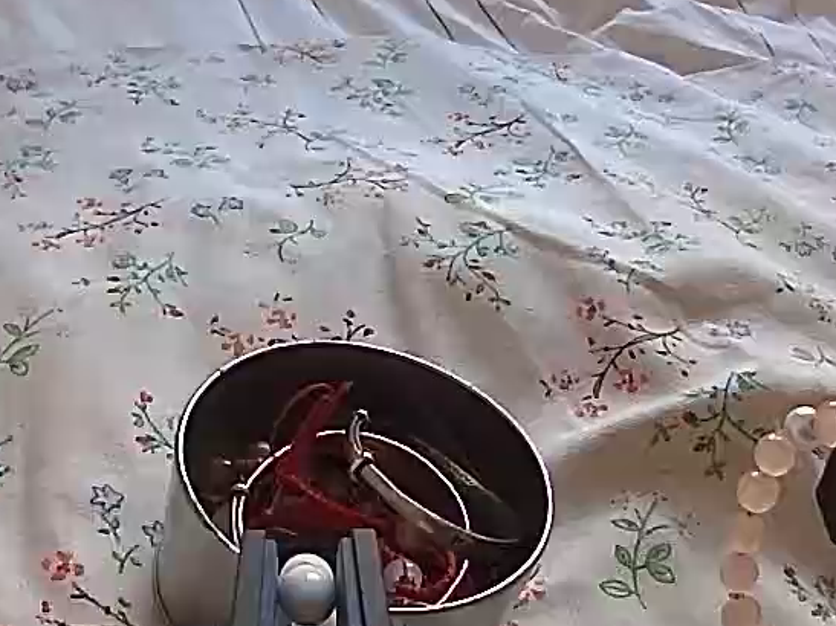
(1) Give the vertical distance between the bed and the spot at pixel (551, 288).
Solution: 0 mm
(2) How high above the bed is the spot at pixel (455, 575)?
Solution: 16 mm
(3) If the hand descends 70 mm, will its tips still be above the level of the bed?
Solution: Yes
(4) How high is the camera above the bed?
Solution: 196 mm
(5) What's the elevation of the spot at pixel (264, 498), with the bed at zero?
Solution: 16 mm
